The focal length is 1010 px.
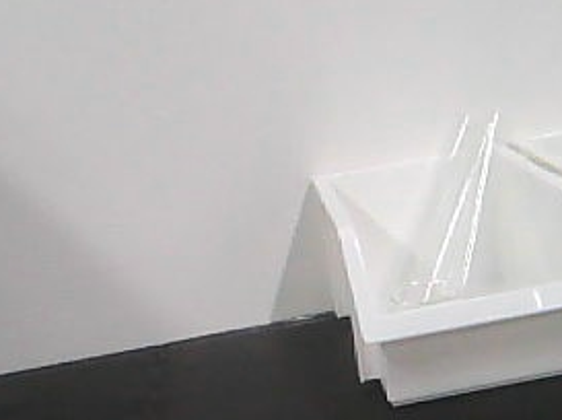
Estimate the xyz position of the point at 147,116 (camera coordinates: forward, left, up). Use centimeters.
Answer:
(79.8, 10.3, 7.2)

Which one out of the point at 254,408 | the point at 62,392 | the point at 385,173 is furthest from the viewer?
the point at 385,173

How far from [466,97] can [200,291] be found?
0.869ft

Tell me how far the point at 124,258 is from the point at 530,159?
326mm

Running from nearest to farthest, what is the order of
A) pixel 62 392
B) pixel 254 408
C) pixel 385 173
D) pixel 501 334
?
pixel 501 334
pixel 254 408
pixel 62 392
pixel 385 173

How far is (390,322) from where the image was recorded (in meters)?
0.600

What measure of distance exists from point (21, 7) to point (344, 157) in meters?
0.269

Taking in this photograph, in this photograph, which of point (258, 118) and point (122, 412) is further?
point (258, 118)

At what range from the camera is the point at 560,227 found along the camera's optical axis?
64.6 centimetres

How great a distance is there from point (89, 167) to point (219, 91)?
4.62 inches

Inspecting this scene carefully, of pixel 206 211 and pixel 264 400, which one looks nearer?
pixel 264 400

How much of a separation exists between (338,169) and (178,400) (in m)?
0.232

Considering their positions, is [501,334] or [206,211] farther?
[206,211]

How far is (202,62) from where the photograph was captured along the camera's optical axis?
793 millimetres

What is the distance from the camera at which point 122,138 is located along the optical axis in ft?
2.627

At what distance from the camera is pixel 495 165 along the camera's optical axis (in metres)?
0.785

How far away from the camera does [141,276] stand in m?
0.825

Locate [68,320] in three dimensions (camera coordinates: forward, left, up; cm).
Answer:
(82.7, 17.2, -8.9)

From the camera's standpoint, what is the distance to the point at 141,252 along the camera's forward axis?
82.0 centimetres

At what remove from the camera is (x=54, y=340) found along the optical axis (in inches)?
32.64

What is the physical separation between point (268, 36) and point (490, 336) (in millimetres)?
306

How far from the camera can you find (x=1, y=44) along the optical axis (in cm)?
78.0

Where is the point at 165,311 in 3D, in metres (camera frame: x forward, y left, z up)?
(0.832, 0.094, -0.083)
